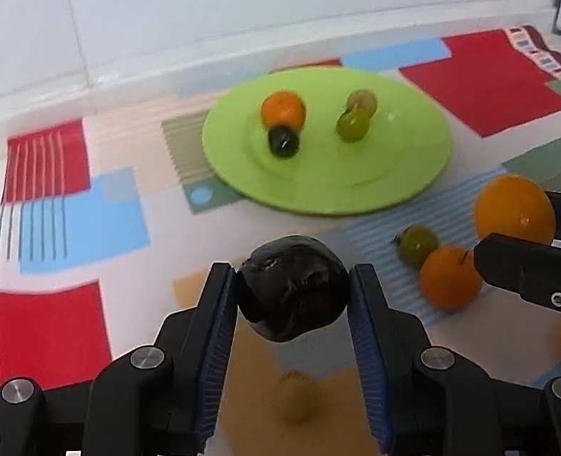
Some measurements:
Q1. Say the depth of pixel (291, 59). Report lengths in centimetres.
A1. Approx. 46.2 centimetres.

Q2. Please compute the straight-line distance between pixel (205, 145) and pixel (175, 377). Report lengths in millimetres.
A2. Approx. 303 millimetres.

